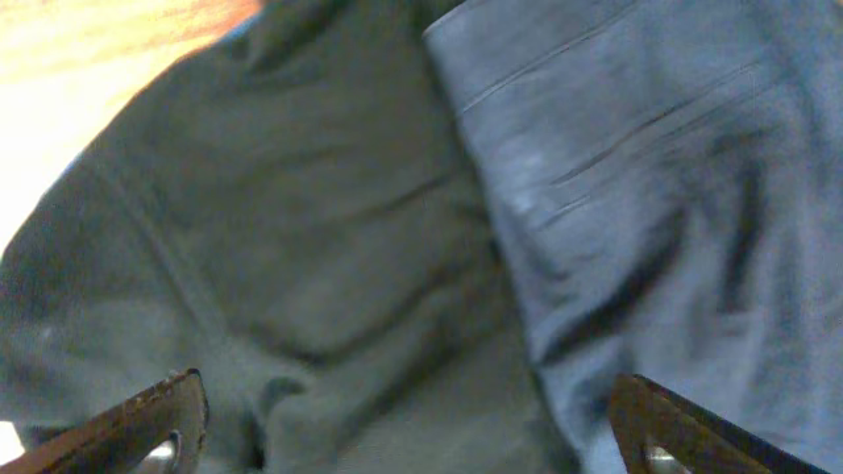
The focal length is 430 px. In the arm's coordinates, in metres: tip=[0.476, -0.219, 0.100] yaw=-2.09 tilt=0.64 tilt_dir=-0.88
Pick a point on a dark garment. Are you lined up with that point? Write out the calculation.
Dark garment: at (648, 109)
Going straight down, the gripper lands at: (367, 353)
Gap right in the image ≈ 0.132 m
Gap up in the image ≈ 0.113 m
Image right, in the arm's axes = (cos(yaw), sin(yaw)) = (cos(-2.09), sin(-2.09)) = (-0.496, -0.868)
Image up, in the arm's axes = (-sin(yaw), cos(yaw)) = (0.868, -0.496)
Move = gap right × image right + gap up × image up = 0.132 × (-0.496, -0.868) + 0.113 × (0.868, -0.496) = (0.033, -0.171) m
Goal = tip + move = (0.476, -0.219) + (0.033, -0.171) = (0.509, -0.390) m
Distance to move = √(0.033² + (-0.171)²) = 0.174 m
Lined up (within 0.02 m)? 0.174 ≥ 0.02, so no
